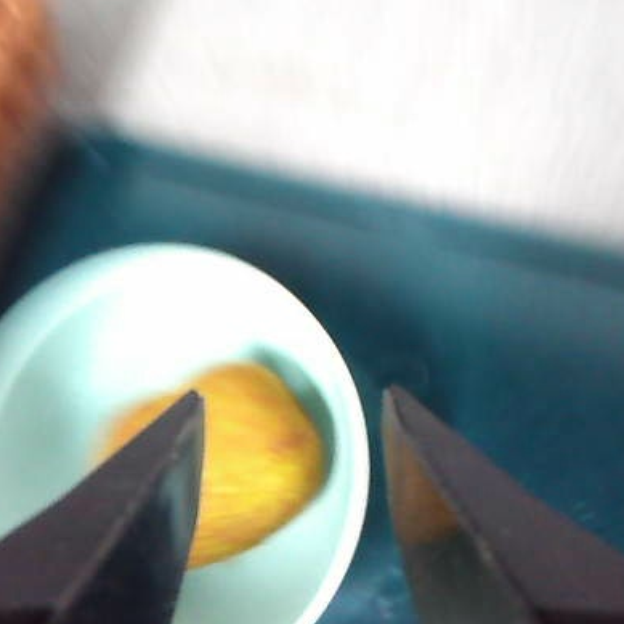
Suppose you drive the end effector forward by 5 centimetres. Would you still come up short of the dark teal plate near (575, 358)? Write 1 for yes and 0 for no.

1

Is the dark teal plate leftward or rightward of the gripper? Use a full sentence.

With respect to the fingers, the dark teal plate is located on the right.

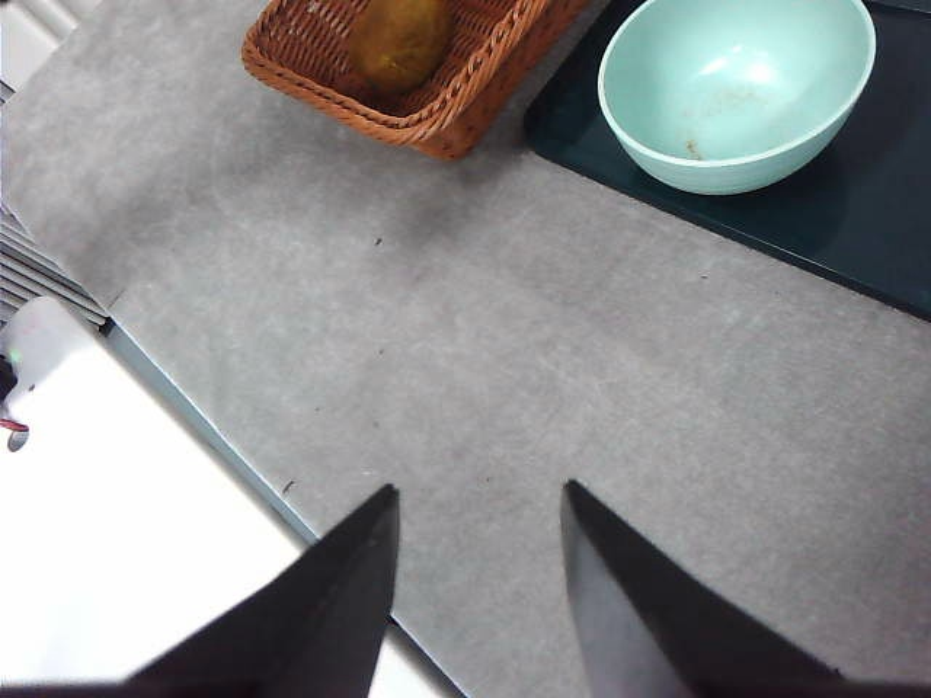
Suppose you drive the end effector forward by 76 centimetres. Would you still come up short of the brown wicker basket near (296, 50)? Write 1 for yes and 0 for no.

0

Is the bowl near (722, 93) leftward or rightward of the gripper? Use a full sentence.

With respect to the fingers, the bowl is located on the right.

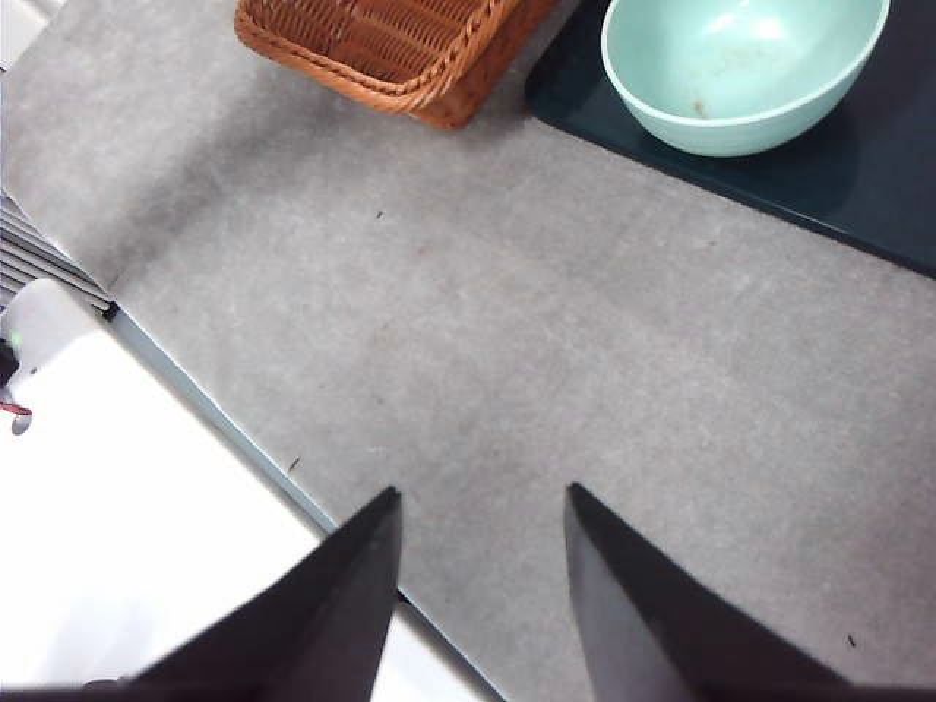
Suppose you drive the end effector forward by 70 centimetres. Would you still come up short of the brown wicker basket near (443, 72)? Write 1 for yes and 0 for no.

0

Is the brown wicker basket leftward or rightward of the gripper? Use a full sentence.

With respect to the fingers, the brown wicker basket is located on the left.

